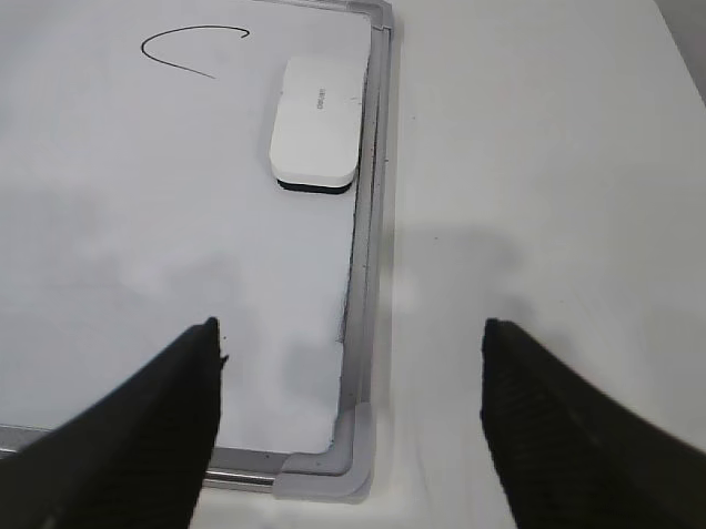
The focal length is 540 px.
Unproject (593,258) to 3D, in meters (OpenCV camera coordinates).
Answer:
(0.167, -0.004, 0.379)

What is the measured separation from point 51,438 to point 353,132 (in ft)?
1.066

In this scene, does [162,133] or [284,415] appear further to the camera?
[162,133]

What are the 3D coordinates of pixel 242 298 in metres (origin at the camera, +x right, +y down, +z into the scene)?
(-0.067, 0.021, 0.334)

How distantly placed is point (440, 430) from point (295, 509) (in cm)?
8.8

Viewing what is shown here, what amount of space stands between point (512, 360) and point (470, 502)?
0.219m

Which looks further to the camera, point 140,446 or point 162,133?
point 162,133

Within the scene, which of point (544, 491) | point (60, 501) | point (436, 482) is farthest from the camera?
point (436, 482)

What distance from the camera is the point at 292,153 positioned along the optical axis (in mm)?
365

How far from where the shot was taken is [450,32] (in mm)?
509

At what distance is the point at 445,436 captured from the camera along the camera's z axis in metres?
0.307

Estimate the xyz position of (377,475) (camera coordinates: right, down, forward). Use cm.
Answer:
(1.3, 11.1, 29.3)

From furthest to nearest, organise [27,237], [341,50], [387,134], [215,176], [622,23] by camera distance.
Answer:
[622,23] → [341,50] → [387,134] → [215,176] → [27,237]

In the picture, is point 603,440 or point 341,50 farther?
point 341,50

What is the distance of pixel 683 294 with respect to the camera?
36.9cm

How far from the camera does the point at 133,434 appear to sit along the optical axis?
77mm

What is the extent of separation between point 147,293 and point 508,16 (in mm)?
434

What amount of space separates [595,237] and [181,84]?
33.6 centimetres

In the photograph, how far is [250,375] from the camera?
308mm

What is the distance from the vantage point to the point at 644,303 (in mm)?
363

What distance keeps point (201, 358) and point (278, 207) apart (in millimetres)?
277

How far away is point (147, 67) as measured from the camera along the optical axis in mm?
440

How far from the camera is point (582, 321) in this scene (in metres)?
0.352
